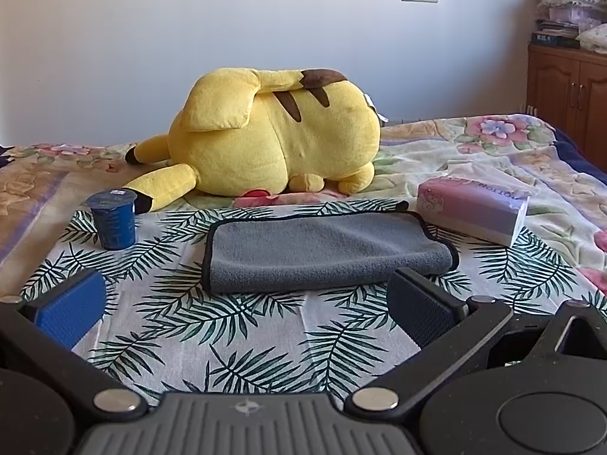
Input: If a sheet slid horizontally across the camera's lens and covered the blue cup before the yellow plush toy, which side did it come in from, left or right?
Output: left
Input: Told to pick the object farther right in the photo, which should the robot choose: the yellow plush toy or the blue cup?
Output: the yellow plush toy
